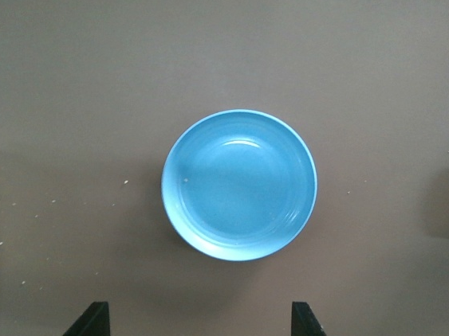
From the wrist cam's point of view, where is the blue plate at <240, 181> relative to the gripper's aim, horizontally and vertically?
0.035 metres to the right, 0.053 metres up
What depth would a depth sensor at the camera report for the blue plate at <240, 181>?
roughly 0.414 metres
